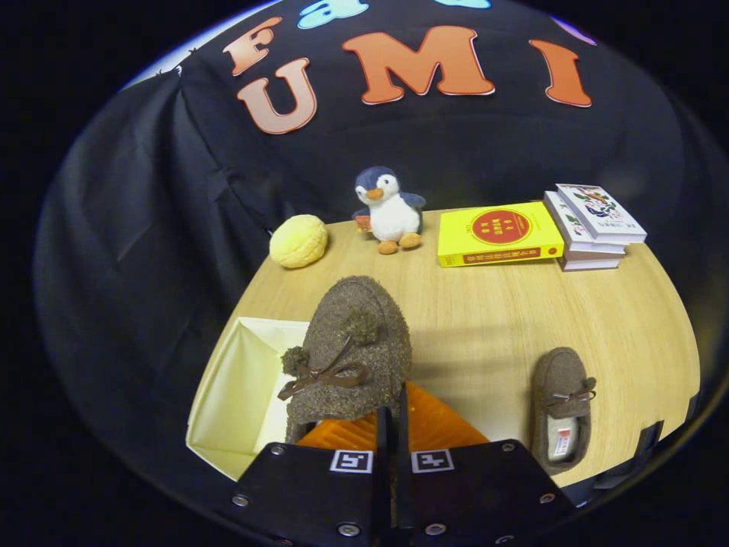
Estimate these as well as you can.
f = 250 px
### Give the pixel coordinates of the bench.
(x=506, y=304)

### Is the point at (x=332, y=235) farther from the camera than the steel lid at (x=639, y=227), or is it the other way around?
Not in view

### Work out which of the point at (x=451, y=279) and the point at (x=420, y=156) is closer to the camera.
The point at (x=451, y=279)

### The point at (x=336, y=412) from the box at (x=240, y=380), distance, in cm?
32.5 centimetres

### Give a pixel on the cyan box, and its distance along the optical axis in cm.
Not found

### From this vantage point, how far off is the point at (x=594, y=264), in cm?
35.0 centimetres

